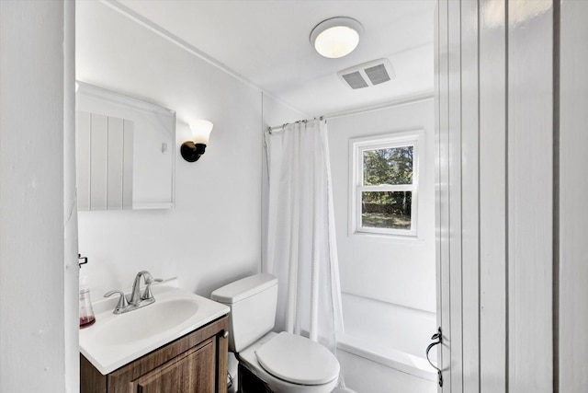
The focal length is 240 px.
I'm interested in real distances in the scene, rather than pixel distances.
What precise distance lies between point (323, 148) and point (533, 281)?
1.59 metres

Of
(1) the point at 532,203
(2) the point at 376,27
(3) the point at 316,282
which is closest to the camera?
(1) the point at 532,203

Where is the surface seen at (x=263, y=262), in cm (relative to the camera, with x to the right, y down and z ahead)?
(-26, 57, 207)

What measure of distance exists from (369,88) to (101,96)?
6.32ft

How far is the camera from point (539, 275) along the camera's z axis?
0.28 metres

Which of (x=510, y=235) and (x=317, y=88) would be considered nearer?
(x=510, y=235)

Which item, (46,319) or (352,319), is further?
(352,319)

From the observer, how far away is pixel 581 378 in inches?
9.0

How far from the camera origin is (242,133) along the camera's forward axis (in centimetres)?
189

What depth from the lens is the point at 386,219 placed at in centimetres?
265

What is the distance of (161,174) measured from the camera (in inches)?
53.7

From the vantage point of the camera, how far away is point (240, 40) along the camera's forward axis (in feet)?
4.77

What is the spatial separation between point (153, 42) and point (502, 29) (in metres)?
1.58

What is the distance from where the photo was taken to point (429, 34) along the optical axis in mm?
1404

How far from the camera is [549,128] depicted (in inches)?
10.4

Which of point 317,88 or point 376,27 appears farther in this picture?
point 317,88

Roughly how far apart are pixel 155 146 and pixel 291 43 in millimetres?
1018

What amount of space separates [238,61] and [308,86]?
65 cm

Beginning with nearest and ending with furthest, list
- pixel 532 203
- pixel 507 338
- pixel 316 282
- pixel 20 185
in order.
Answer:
pixel 20 185
pixel 532 203
pixel 507 338
pixel 316 282

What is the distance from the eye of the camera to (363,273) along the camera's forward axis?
8.71 ft

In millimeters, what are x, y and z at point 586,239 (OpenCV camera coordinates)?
(275, 41, 227)

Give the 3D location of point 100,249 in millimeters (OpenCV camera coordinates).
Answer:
(-914, 252, 1142)

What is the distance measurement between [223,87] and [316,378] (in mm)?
1900
